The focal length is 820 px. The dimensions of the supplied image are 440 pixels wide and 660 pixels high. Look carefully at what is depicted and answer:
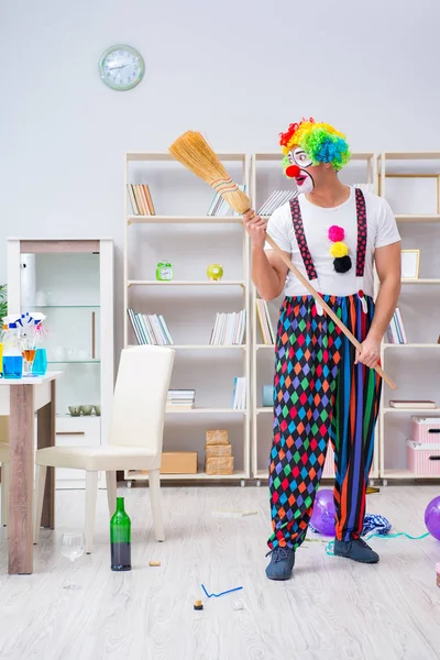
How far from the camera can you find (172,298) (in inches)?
194

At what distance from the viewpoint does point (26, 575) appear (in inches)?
107

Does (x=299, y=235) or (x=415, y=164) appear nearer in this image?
(x=299, y=235)

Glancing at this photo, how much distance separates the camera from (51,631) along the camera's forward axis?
2.17 meters

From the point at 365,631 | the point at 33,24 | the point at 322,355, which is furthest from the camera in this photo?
the point at 33,24

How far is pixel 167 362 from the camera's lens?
332 centimetres

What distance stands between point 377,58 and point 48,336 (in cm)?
259

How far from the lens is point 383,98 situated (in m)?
4.96

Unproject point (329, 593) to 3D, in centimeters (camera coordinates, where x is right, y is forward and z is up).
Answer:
(34, 250, -81)

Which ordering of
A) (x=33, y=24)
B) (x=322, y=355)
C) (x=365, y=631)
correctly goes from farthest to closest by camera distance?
(x=33, y=24) → (x=322, y=355) → (x=365, y=631)

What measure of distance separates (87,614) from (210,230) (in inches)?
118

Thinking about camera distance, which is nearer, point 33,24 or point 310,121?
point 310,121

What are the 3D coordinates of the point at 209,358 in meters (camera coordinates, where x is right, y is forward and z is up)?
(-0.06, 4.93, -0.17)

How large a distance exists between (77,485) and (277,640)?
2672 mm

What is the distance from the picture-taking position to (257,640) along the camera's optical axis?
210cm

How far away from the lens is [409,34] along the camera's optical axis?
4.97 metres

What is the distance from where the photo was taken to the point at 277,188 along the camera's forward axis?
4.94 m

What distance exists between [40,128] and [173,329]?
1.46m

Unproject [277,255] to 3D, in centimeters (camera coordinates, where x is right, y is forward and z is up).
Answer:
(20, 281, 26)

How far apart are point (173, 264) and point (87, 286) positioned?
573 millimetres

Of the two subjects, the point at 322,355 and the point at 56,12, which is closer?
the point at 322,355

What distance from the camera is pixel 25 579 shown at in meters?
2.69

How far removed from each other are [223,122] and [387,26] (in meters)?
1.16
